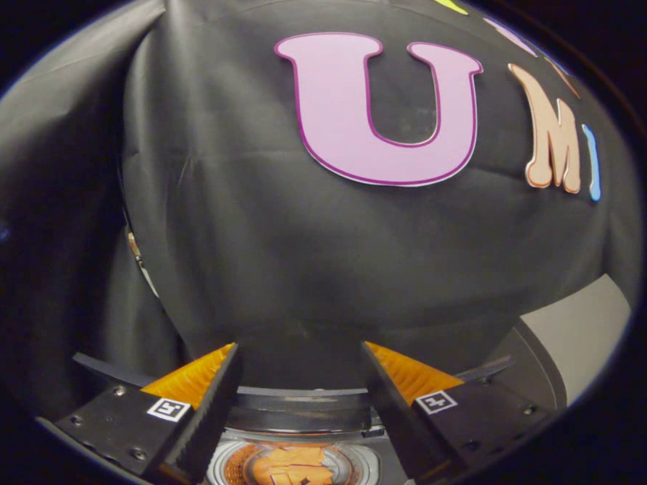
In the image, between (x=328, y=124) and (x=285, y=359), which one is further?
(x=285, y=359)

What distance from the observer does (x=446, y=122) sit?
0.264m

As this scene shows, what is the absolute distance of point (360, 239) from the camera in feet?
1.216

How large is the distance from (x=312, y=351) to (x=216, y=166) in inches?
17.87

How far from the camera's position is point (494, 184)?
308mm

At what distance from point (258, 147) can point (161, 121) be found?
5.82 inches

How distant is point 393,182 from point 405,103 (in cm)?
13.8

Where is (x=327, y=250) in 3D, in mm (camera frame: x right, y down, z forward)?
(7, 15, 378)

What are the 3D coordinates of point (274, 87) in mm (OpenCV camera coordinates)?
(-62, -249, 259)

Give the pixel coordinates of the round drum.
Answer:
(227, 469)

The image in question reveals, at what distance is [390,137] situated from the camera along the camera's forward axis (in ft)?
0.957

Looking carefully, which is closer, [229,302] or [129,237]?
[129,237]

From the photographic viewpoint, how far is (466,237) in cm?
36.1

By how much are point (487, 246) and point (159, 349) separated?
61.0cm

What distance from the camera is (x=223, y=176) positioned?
0.308 metres

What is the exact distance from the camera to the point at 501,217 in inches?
13.21

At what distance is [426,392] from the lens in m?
0.077

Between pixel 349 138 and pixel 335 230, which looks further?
pixel 335 230
